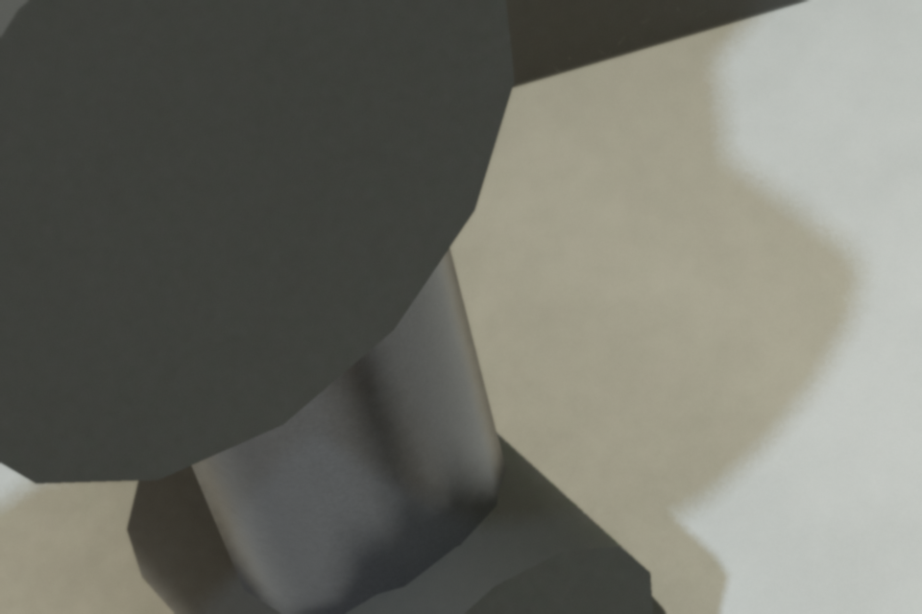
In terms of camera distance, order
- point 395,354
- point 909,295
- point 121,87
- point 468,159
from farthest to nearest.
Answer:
point 909,295, point 395,354, point 468,159, point 121,87

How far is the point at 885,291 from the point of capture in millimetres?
730

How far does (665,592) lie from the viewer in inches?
27.36

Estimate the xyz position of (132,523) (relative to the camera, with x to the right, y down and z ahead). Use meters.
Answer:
(-0.078, 0.052, 0.584)

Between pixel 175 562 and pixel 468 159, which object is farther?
pixel 175 562

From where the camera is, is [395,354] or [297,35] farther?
[395,354]

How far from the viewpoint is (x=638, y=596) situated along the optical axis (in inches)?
22.27

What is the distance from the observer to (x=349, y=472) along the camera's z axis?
1.627 feet

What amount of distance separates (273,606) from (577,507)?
73 mm

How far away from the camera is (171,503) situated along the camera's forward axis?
1.869 ft

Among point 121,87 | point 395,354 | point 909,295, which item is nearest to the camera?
point 121,87

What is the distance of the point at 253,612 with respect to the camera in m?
0.552

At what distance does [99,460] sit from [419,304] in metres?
0.183

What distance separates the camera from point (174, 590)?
579 mm

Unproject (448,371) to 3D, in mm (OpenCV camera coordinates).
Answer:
(-3, 13, 500)

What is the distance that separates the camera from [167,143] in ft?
0.912

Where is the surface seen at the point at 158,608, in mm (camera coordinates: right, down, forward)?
(-91, 91, 739)

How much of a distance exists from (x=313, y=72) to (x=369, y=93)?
0.034 ft

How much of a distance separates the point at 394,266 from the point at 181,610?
11.18 inches

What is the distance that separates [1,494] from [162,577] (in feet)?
0.695

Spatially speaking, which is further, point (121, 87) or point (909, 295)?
point (909, 295)

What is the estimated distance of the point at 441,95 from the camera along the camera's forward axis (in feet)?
0.996

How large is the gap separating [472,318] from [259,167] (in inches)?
18.80
